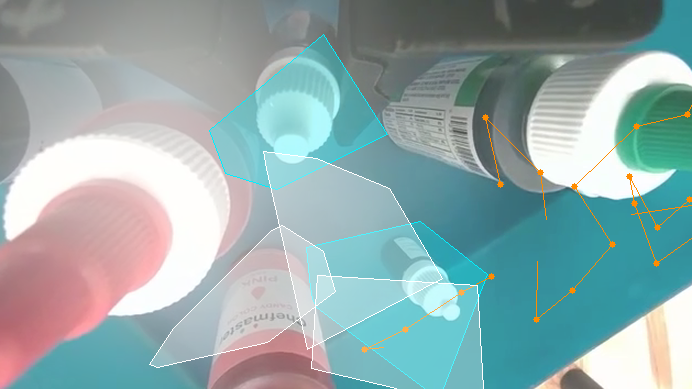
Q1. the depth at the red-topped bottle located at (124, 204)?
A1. 4.3 centimeters

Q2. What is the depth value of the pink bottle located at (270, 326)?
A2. 10.1 centimeters

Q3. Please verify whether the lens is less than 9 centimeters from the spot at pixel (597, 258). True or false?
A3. false

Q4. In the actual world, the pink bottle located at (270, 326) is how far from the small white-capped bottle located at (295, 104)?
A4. 6.6 centimeters

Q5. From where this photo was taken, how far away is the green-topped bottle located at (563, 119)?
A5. 6.4 centimeters

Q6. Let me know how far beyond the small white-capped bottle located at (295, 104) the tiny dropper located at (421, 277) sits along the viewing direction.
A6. 7.1 centimeters

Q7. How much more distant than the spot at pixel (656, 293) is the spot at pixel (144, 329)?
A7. 2.8 centimeters

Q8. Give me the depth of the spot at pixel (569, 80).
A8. 6.6 centimeters

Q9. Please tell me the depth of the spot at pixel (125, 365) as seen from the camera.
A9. 13.8 centimeters

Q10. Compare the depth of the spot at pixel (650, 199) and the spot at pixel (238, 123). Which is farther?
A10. the spot at pixel (650, 199)

